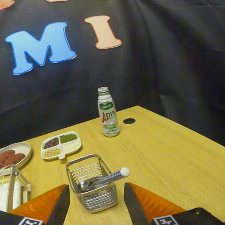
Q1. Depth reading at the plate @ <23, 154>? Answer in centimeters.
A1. 45.9

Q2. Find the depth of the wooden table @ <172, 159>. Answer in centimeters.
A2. 34.4

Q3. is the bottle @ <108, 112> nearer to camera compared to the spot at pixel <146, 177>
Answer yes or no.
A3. no

